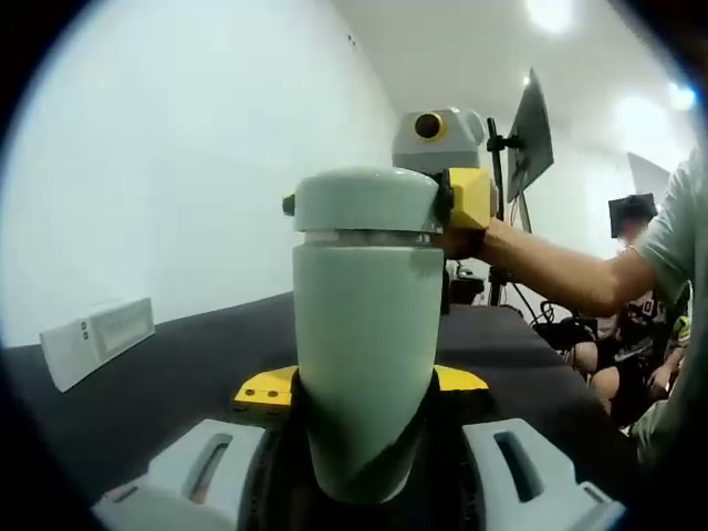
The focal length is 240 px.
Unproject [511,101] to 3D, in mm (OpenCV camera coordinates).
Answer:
(1515, -1629, 1491)

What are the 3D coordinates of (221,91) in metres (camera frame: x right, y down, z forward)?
(-0.347, -0.444, 0.390)

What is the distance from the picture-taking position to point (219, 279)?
48.7cm

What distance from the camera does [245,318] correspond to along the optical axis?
0.440m

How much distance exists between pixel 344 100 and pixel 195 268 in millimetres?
1109

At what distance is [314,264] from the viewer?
0.249ft

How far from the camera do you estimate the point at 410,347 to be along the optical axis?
3.05 inches

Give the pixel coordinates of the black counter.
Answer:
[166,366]

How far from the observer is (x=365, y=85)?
50.10 inches

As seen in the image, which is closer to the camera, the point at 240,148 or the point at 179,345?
the point at 179,345

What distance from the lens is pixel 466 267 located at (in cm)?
212.6

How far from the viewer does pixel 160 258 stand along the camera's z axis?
337 mm

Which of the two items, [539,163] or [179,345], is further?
[539,163]

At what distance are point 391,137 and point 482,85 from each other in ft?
3.523

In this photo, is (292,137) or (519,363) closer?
(519,363)

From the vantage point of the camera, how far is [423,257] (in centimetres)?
7.6

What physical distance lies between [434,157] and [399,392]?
0.548 ft

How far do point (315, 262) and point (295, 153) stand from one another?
2.562 feet
